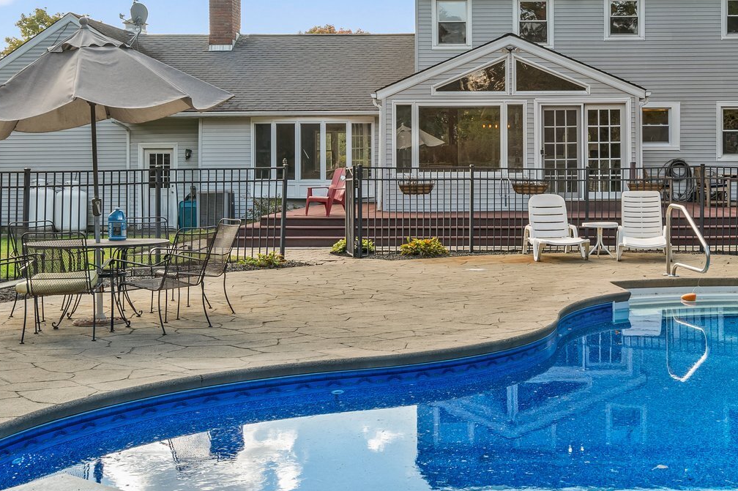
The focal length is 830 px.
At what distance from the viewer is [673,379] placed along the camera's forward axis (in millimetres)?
7117

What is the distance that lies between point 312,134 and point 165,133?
13.4 feet

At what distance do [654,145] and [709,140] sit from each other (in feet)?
4.74

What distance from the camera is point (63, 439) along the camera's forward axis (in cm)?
587

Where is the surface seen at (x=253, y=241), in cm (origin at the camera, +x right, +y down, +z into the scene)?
(-214, -11, 1669)

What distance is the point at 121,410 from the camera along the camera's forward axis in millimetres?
6222

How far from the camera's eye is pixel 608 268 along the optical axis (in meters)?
12.0

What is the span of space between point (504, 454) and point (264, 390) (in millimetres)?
2102

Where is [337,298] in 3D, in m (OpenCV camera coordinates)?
(-0.33, 0.61, 10.17)

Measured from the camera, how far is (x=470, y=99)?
60.5 feet

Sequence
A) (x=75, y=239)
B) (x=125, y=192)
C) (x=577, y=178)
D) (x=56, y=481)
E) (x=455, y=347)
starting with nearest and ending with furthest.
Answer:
(x=56, y=481) → (x=455, y=347) → (x=75, y=239) → (x=577, y=178) → (x=125, y=192)

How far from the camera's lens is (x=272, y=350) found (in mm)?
7301

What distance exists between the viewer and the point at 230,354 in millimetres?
7233

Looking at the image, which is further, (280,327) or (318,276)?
(318,276)

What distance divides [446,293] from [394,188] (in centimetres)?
855

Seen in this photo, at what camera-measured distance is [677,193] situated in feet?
58.1

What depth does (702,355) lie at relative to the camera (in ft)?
26.0

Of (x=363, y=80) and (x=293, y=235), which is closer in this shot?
(x=293, y=235)

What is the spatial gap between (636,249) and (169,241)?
800 centimetres

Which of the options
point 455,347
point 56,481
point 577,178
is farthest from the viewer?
point 577,178

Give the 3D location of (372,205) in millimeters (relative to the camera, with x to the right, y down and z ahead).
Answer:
(126, -947, 19338)

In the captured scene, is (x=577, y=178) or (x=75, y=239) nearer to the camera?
(x=75, y=239)

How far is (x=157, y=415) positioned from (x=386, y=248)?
9381 mm
